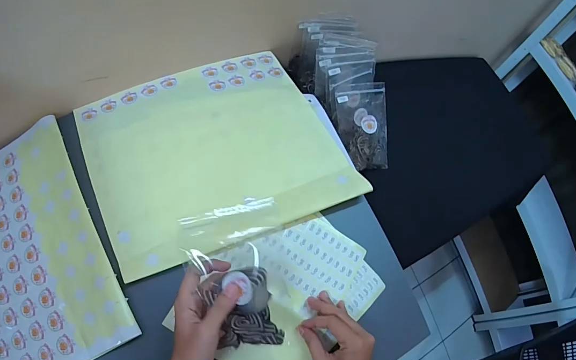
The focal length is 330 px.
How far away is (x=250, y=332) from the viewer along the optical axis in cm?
28.3

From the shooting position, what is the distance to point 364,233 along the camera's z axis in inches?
16.70

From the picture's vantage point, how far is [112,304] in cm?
30.0

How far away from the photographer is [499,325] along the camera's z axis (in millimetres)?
1274

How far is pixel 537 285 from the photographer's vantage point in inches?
53.04

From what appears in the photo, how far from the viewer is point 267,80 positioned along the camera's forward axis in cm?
50.3

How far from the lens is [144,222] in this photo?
35.4 cm

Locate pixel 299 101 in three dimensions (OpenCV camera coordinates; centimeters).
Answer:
(1.8, -12.0, 49.2)

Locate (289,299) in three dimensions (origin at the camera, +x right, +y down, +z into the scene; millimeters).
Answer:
(3, 136, 362)

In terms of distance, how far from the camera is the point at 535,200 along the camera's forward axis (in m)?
1.058

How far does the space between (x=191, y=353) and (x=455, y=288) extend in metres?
1.562

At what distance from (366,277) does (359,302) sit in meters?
0.034

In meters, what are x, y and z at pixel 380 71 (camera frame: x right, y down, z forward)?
(0.221, -0.264, 0.736)

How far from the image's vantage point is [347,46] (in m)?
0.494

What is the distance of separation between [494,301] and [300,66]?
1.459 metres

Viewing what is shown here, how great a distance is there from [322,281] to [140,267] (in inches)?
8.42

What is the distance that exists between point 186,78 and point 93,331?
1.222 ft
